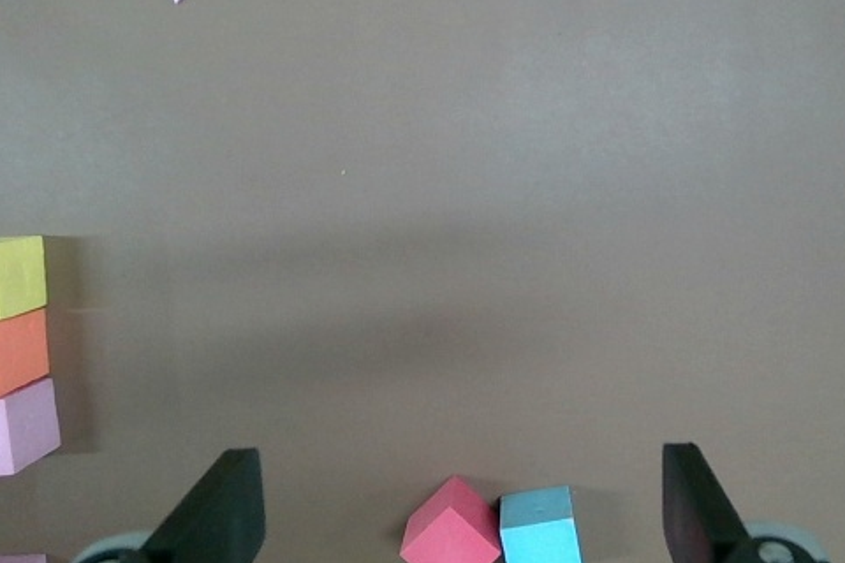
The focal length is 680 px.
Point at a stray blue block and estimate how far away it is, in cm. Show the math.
Pixel: (537, 521)
Edge pixels: (502, 547), (577, 534)
Size in pixels = sqrt((577 - 502)^2 + (547 - 534)^2) = 76 px
True size ≈ 6.2 cm
Distance = focal length * true size / size in pixels = 680 * 6.2 / 76 = 55.5 cm
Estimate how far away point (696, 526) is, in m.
0.12
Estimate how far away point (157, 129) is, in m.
0.58
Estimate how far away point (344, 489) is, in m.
0.61
